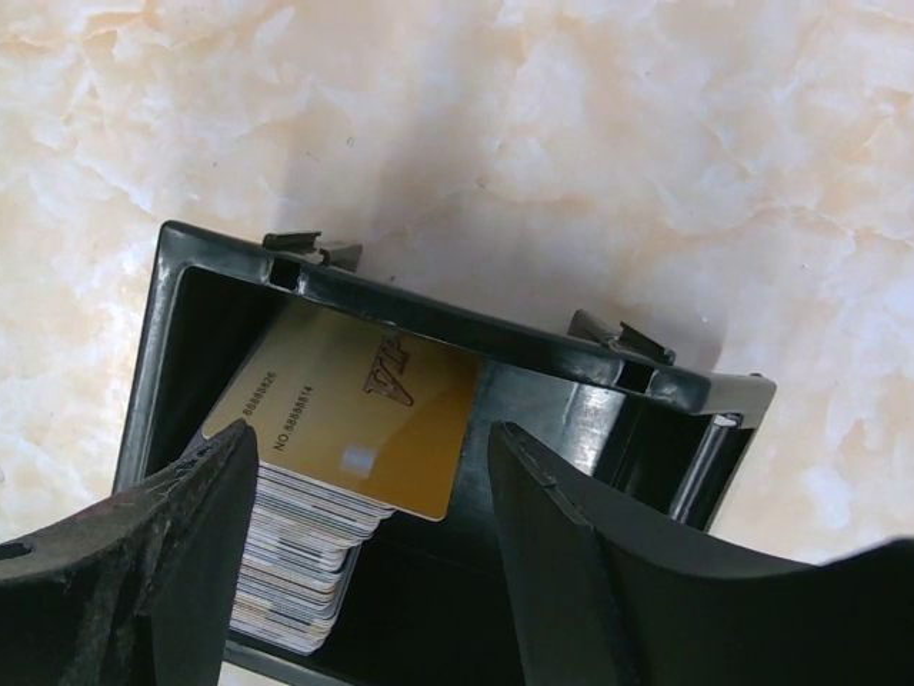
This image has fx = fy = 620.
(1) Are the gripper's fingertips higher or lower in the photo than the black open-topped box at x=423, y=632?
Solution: Higher.
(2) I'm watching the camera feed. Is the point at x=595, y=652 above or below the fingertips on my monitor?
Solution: Below.
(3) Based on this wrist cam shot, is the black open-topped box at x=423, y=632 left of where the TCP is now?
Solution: Nope.
